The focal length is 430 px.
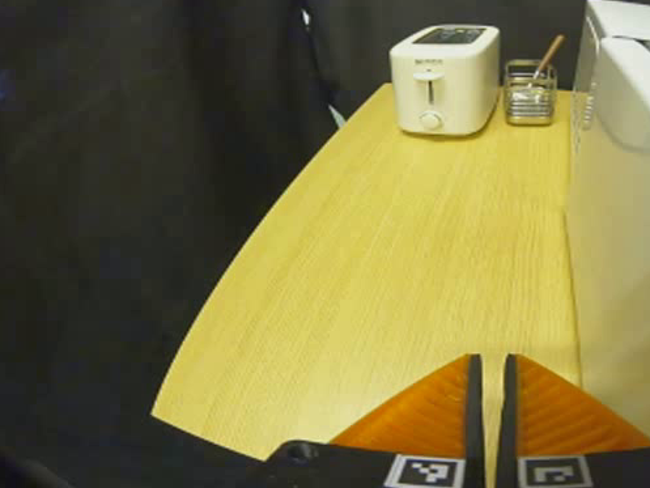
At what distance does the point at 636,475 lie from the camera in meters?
0.053

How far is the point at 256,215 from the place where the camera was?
0.788 metres

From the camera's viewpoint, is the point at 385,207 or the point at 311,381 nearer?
the point at 311,381

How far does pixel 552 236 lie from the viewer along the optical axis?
0.366 m

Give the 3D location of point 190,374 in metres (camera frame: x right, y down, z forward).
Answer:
(-0.137, 0.134, 0.364)

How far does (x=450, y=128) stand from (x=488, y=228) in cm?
20.1

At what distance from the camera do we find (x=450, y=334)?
0.325 metres

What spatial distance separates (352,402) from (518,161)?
1.233 ft

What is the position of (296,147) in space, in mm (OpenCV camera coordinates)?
(-66, -213, 824)

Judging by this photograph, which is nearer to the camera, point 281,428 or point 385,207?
point 281,428

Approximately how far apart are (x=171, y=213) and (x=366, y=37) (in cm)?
47.7

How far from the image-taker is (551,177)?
16.94 inches

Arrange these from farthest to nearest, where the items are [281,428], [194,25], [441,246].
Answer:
[194,25] → [441,246] → [281,428]

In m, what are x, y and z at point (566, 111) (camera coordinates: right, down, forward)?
(0.358, -0.235, 0.530)

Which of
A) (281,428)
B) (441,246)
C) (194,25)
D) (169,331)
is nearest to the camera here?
(281,428)

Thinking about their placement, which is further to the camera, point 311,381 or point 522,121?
point 522,121

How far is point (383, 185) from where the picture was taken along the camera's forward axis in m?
0.489

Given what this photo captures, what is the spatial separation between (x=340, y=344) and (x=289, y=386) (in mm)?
61

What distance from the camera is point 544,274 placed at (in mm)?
338

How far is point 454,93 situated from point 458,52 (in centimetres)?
6.3

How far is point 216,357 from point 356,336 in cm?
13.6

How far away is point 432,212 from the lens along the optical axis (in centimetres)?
43.5

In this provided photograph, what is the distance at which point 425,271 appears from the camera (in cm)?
38.0
